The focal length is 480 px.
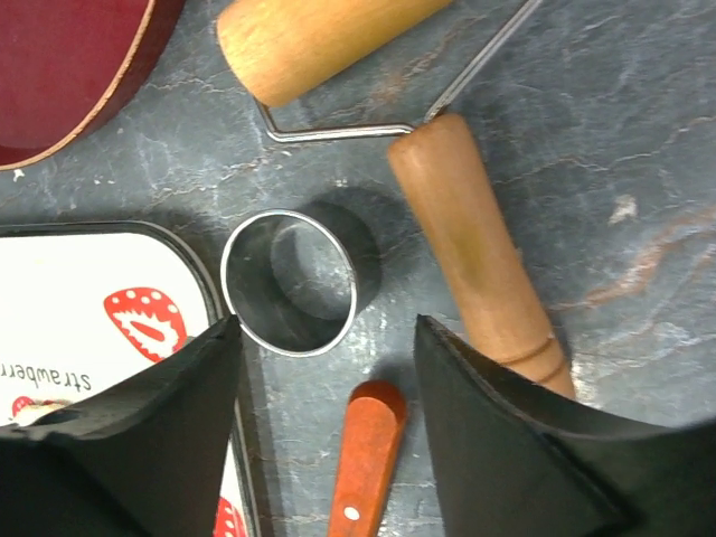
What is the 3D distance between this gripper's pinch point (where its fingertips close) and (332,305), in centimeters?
7.4

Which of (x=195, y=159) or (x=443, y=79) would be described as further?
(x=195, y=159)

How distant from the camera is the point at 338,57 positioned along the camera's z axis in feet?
0.539

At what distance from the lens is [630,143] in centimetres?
16.5

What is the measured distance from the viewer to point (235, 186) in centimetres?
22.5

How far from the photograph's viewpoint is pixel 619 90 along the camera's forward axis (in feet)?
0.533

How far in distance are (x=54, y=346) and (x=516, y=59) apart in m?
0.314

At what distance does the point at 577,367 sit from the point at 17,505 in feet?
0.615

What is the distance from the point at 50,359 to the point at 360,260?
0.821ft

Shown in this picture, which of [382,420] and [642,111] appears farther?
[382,420]

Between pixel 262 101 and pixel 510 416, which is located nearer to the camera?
pixel 510 416

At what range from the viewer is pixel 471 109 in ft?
0.591

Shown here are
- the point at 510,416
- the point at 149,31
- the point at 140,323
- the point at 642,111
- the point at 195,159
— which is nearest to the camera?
the point at 510,416

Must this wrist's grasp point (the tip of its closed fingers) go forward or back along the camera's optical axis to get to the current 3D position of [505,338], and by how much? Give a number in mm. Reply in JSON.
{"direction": "forward", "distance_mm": 18}

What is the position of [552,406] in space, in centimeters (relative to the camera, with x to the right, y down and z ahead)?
(3.2, 2.3, 8.1)

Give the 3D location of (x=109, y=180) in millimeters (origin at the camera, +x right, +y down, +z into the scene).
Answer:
(-134, -47, 252)

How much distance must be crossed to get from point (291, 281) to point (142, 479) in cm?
16.1

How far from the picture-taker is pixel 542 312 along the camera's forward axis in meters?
0.172

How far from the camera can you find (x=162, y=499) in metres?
0.077

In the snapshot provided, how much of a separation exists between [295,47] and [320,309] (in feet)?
0.374

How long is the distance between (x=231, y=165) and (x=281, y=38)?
0.078 m

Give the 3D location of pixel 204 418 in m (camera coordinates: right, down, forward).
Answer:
(-0.033, 0.032, 0.101)

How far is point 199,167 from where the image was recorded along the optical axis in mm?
229

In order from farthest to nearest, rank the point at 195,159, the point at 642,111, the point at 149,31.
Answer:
the point at 195,159 → the point at 149,31 → the point at 642,111

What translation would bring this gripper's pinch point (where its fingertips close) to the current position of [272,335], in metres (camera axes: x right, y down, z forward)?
(-0.028, 0.011, 0.057)

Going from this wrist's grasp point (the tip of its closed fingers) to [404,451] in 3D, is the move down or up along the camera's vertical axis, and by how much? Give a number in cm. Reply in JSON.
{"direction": "down", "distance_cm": 6.9}

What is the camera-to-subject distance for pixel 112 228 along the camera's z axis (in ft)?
0.835
